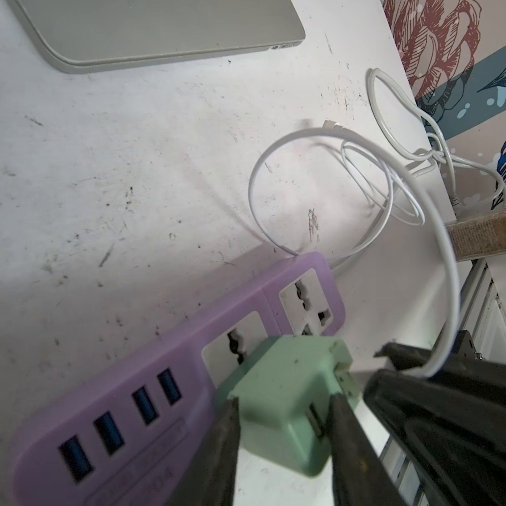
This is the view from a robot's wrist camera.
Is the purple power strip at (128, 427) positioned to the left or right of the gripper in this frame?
left
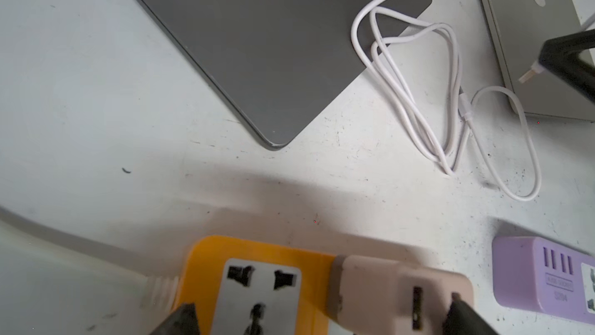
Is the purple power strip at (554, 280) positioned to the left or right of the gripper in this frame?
right
